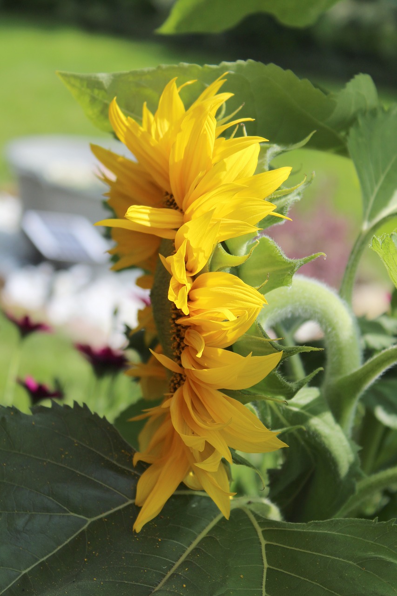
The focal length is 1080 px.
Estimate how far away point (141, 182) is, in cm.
52.1
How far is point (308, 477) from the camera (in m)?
0.519
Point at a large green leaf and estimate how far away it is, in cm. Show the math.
Pixel: (250, 89)
Endpoints: (63, 82), (364, 110)
Size in pixels = √((364 − 63)² + (110 − 82)²) = 302 px
Real size ≈ 14.6 cm
Distance = focal length × real size ÷ size in pixels = 1080 × 14.6 ÷ 302 = 52.2 cm
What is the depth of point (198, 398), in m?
0.468
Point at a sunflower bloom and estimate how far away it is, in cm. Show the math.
Pixel: (189, 298)
Endpoints: (175, 80), (225, 513)
Size in pixels = √((225 − 175)² + (513 − 80)²) = 436 px
Real size ≈ 18.8 cm
Distance = focal length × real size ÷ size in pixels = 1080 × 18.8 ÷ 436 = 46.6 cm
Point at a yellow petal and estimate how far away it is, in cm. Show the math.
Pixel: (191, 151)
Endpoints: (176, 202), (205, 111)
Size in pixels = √((205 − 176)² + (202 − 111)²) = 96 px
Real size ≈ 4.2 cm
Distance = focal length × real size ÷ size in pixels = 1080 × 4.2 ÷ 96 = 47.2 cm
